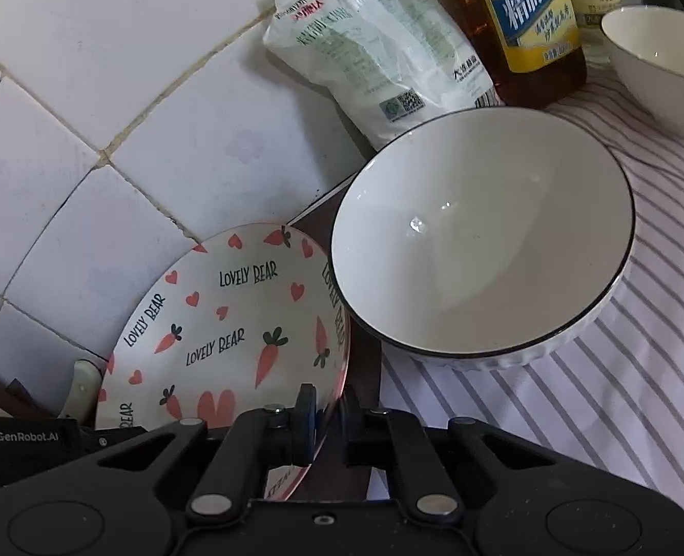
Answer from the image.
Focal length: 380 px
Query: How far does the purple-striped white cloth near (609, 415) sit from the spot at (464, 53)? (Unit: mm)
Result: 209 millimeters.
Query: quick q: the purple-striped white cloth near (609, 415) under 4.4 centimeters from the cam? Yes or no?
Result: No.
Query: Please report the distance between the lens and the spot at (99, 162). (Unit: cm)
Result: 19.5 centimeters.
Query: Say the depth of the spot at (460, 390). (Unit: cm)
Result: 14.8 centimeters.
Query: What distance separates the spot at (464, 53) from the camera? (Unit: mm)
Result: 196 millimeters.
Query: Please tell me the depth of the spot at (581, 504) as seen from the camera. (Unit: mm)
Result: 47 millimeters.
